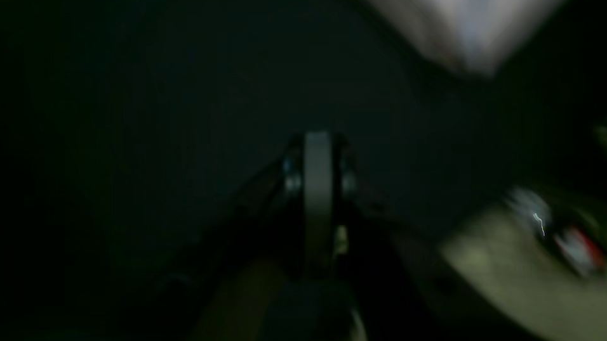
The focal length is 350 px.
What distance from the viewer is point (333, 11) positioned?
0.206 meters

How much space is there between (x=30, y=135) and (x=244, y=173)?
0.487 feet

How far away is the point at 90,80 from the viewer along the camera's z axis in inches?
9.08

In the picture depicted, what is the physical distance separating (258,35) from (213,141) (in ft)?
0.238

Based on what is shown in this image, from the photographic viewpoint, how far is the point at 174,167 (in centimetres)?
22.9

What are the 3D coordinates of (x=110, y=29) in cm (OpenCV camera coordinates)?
(-12.5, -9.1, 22.7)

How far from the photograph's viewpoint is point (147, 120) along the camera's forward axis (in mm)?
228

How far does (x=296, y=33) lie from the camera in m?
0.211

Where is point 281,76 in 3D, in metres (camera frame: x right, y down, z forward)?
(-0.013, -0.058, 0.215)

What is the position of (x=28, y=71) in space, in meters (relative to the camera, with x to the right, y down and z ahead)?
(-0.183, -0.066, 0.235)

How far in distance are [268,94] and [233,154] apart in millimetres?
44

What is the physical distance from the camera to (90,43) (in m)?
0.229

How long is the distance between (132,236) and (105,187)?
0.121ft

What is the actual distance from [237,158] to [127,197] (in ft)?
0.258

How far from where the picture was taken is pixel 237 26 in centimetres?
21.6

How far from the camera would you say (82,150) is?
234 millimetres

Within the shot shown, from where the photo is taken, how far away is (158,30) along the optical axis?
0.223 meters

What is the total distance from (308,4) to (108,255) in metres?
0.210
